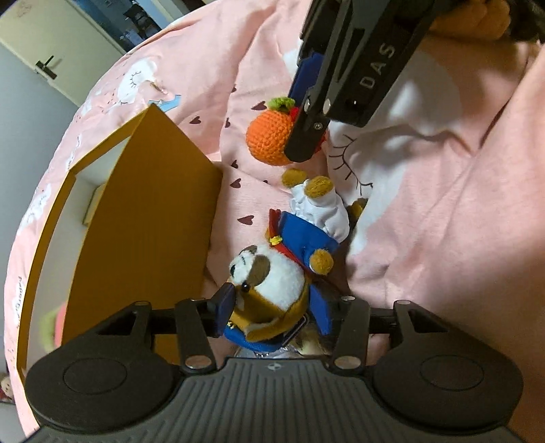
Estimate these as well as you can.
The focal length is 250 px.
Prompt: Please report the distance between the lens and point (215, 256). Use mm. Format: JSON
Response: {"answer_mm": 236}

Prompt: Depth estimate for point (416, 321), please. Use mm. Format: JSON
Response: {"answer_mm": 83}

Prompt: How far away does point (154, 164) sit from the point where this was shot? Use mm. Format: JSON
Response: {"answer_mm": 190}

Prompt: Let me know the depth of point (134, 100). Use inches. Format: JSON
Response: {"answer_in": 17.4}

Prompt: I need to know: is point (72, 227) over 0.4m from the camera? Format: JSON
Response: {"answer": false}

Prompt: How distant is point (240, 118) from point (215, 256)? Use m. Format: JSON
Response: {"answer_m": 0.142}

